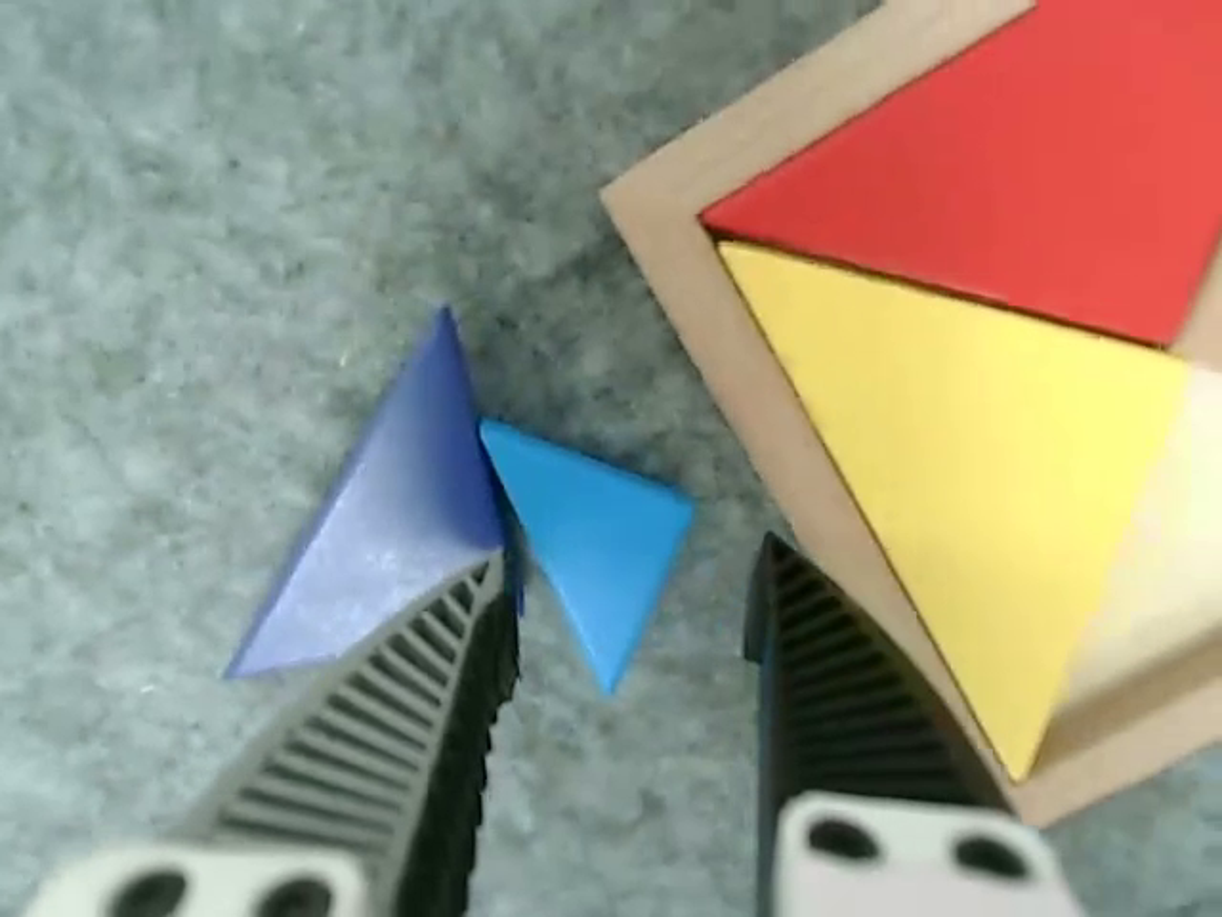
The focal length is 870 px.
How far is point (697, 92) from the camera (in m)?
0.113
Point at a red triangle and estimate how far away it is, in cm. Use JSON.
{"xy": [1041, 176], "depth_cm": 10.8}
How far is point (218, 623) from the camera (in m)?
0.133
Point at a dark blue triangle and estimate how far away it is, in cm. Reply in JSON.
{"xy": [405, 520], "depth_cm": 11.9}
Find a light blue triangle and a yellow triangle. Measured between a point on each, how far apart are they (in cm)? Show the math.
Light blue triangle: at (604, 526), depth: about 12.1 cm
Yellow triangle: at (995, 438), depth: about 11.6 cm
Gap across the image: about 5.3 cm
Depth gap = 12.1 - 11.6 = 0.5 cm
Distance = sqrt(gap across the image^2 + depth gap^2) = sqrt(5.3^2 + 0.5^2) = 5.3 cm
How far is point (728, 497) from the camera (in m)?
0.127
